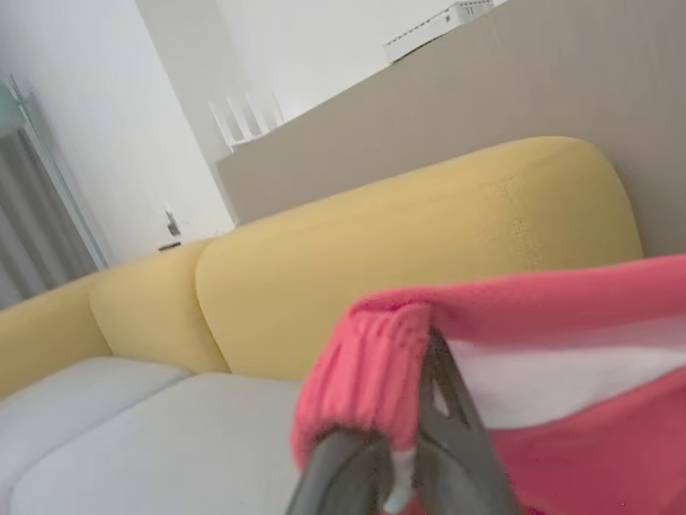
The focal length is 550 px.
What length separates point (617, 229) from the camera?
793mm

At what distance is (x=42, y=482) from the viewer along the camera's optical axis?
1.174 metres

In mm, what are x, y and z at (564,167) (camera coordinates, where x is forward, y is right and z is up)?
(761, 314, 128)

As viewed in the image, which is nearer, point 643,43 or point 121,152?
point 643,43

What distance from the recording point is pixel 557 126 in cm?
91.3

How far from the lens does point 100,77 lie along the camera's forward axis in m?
2.221

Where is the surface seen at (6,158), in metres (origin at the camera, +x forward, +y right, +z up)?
(3.253, -1.846, 0.541)

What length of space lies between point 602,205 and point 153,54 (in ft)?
5.062

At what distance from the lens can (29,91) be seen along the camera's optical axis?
117.17 inches

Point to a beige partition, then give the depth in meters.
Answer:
(581,68), 0.850 meters

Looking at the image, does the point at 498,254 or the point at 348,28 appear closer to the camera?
the point at 498,254

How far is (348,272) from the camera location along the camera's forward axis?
3.194 ft

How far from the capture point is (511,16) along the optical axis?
0.913 m

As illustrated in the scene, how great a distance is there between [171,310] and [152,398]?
31.7 cm

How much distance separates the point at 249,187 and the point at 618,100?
1.190 metres

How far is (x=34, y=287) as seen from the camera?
10.637ft

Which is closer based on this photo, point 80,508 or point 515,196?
point 515,196

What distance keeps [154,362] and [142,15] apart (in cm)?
113.7
